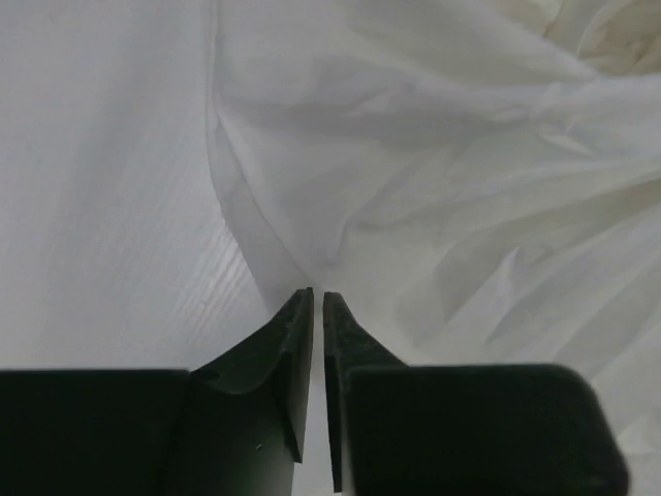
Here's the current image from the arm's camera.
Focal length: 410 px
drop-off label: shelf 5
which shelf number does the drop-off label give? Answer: the label says shelf 5.
From this vantage point, how far off is the spot at (29, 289)? Answer in m. Digits only. Answer: 0.164
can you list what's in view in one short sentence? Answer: there's some crumpled, thin white fabric on a pale surface, with two dark gripper fingers at the bottom.
Looking at this photo, what's the depth of the spot at (465, 186)? Answer in m. Digits only. Answer: 0.150
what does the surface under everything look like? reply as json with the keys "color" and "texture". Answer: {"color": "white", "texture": "smooth"}
Need depth of the spot at (76, 101) from the camera. Answer in m. Digits only. Answer: 0.145
How distant is the spot at (76, 101) from the spot at (29, 289)? Answer in m. Digits only. Answer: 0.079
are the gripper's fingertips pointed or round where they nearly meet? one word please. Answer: pointed
